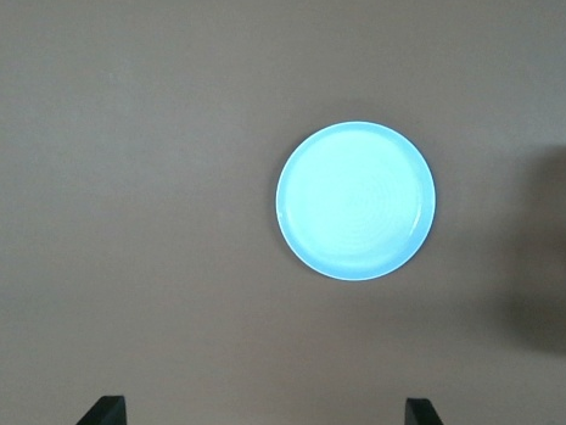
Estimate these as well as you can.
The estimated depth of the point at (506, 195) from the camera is 562 millimetres.
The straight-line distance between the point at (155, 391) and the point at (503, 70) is 583 millimetres.
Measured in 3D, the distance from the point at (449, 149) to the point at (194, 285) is 353 millimetres.
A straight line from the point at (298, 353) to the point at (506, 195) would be 321 millimetres long.
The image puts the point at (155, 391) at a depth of 600 millimetres.
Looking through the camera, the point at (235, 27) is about 568 millimetres away.
